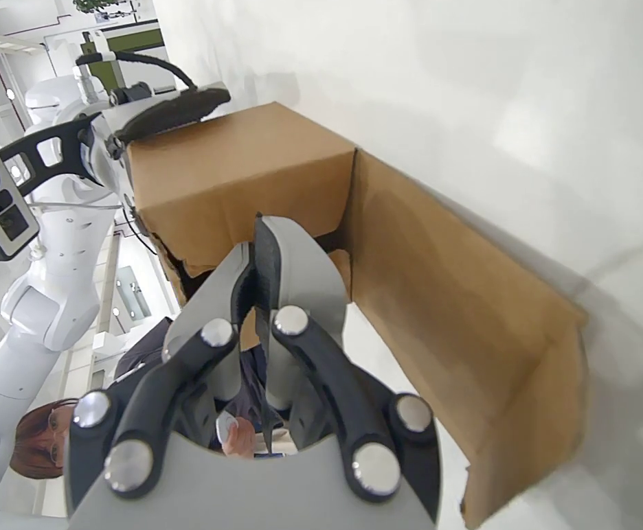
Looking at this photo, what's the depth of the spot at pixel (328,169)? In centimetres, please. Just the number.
12.2

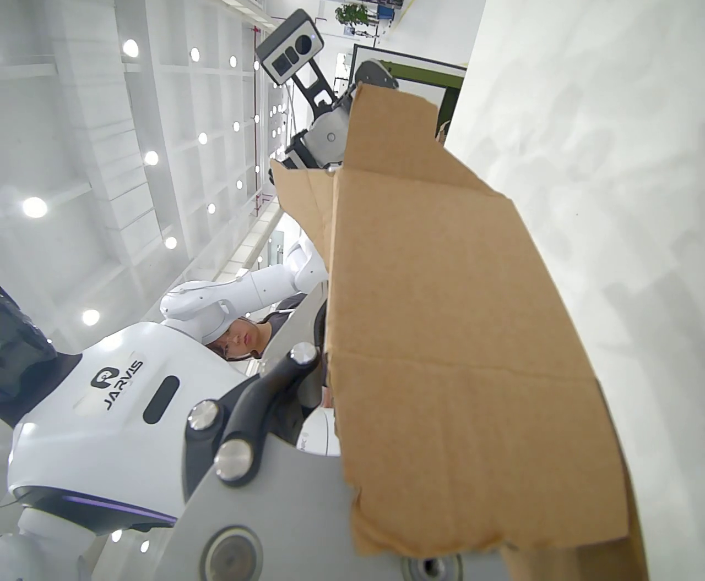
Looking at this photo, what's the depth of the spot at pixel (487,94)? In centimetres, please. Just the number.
41.7

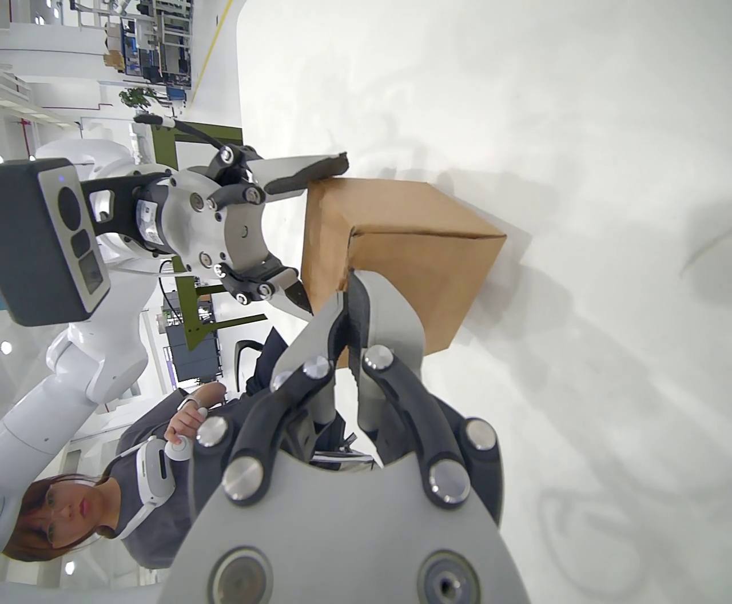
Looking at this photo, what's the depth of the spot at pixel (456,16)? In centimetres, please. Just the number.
15.0

